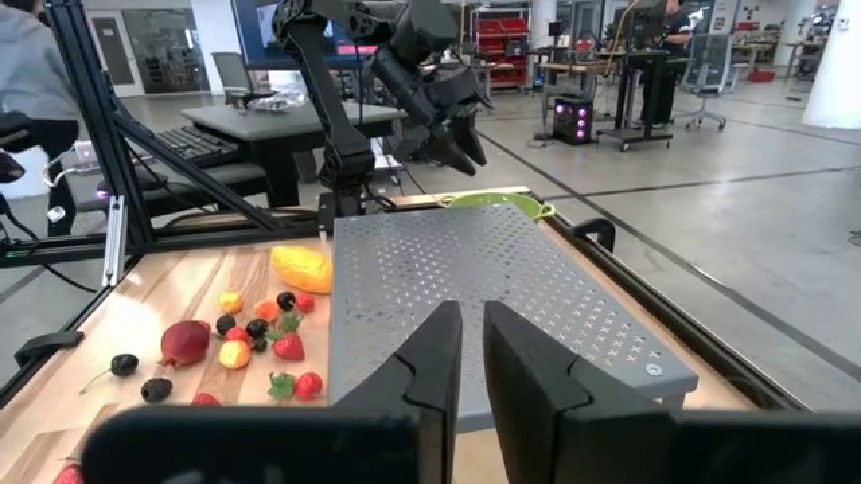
Would packing the small orange-yellow fruit at <234, 355> away shrink the tally of items right of the gripper in the camera's view?
no

Suppose the planner mirrors the frame horizontally. Which side, left or right, holds the strawberry at <288, 350>?
right

